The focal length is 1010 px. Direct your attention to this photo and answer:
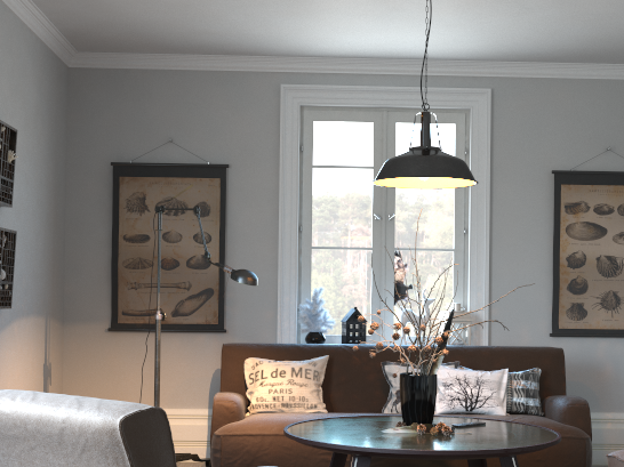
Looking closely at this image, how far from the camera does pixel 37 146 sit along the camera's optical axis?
6.16 metres

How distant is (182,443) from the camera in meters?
6.77

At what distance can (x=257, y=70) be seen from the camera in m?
6.96

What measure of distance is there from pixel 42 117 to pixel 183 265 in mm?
1328

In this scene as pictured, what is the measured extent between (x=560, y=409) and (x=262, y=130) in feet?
8.96

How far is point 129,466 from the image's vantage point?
9.19ft

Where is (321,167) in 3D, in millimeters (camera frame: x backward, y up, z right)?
(-6977, 451, 68)

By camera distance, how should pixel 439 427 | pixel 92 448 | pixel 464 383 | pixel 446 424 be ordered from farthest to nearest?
pixel 464 383
pixel 446 424
pixel 439 427
pixel 92 448

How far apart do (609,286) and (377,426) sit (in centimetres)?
267

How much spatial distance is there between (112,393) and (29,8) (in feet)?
8.40

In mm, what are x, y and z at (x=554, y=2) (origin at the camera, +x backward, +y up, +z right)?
(-5556, 1255, 1324)

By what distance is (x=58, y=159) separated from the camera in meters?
6.71

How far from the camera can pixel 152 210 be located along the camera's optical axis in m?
6.86

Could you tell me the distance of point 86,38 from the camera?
6527 millimetres

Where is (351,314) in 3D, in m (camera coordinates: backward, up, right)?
(-6.72, -0.54, 0.26)

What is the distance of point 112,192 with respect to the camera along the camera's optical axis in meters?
6.91

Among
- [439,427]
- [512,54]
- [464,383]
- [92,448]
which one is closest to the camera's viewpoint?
[92,448]

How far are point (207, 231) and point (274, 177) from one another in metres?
0.58

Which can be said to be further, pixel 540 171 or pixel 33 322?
pixel 540 171

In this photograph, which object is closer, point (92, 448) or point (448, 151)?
point (92, 448)

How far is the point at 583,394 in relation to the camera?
6846 millimetres

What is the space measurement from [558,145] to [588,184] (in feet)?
1.10

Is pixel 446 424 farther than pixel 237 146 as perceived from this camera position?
No
